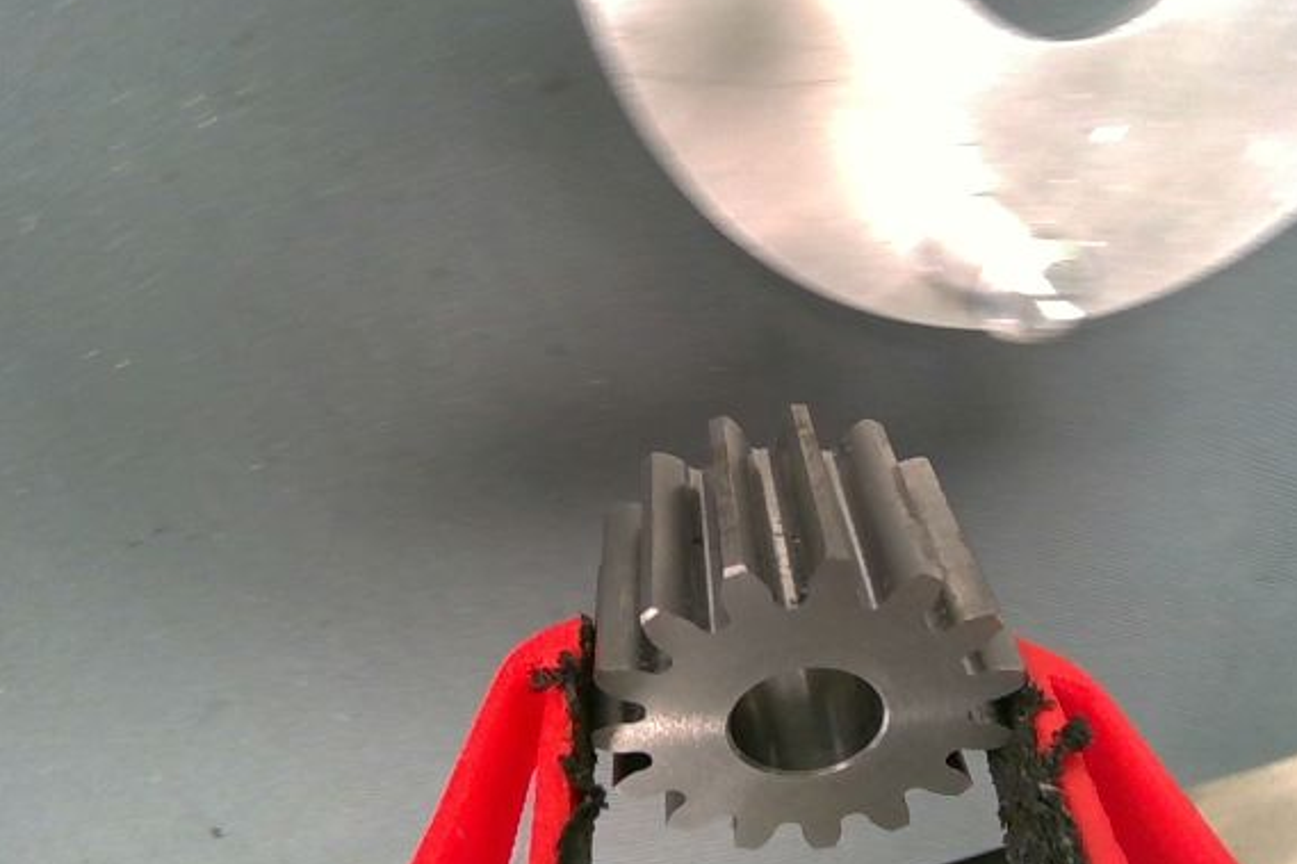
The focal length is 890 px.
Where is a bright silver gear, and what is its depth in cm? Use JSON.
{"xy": [805, 655], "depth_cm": 8.1}
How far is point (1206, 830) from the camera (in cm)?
6.8
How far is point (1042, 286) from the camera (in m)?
0.140
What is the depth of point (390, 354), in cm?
13.6
